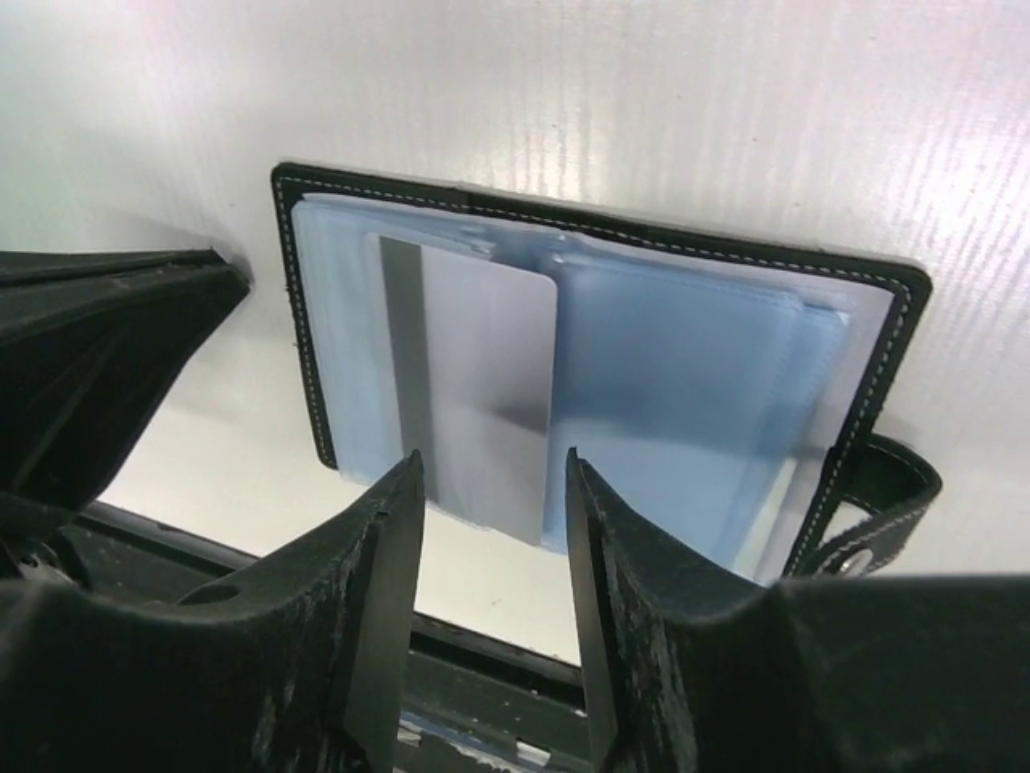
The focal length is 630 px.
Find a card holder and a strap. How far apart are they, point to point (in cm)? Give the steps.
Card holder: pixel (494, 334), depth ≈ 16.0 cm
Strap: pixel (895, 483), depth ≈ 14.2 cm
Gap across the image ≈ 9.8 cm
Depth gap = 16.0 − 14.2 = 1.8 cm
Total distance = √(gap across the image² + depth gap²) = √(9.8² + 1.8²) = 10.0 cm
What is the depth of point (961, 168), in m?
0.111
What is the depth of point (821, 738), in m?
0.031
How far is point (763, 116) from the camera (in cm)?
11.8
